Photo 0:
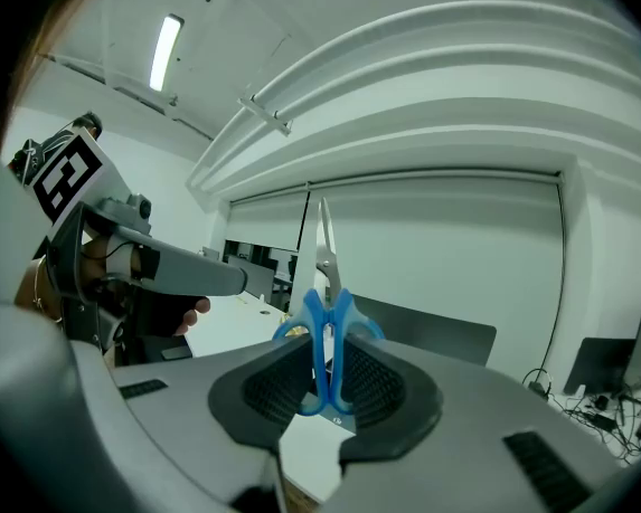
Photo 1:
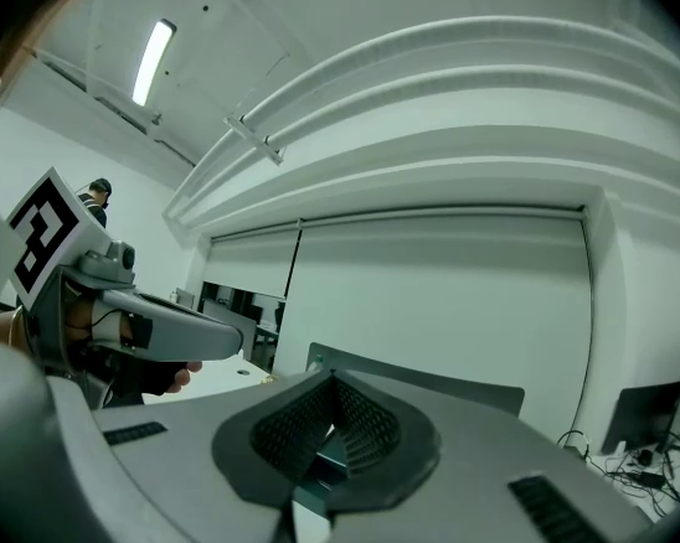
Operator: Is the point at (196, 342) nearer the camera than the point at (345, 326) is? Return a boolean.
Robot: true
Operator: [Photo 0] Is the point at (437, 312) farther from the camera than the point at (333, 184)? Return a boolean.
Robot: false
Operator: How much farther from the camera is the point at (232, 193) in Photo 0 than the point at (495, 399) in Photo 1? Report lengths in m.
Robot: 1.8 meters
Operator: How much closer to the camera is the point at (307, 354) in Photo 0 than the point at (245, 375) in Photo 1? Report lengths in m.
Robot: 0.7 meters
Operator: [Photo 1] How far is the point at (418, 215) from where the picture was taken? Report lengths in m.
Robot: approximately 1.0 meters
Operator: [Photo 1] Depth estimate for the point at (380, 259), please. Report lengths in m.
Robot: approximately 1.0 meters
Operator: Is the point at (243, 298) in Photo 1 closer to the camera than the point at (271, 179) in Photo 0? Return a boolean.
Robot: false
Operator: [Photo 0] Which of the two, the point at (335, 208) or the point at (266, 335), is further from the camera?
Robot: the point at (335, 208)
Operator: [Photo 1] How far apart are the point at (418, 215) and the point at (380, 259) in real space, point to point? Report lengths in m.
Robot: approximately 0.3 meters
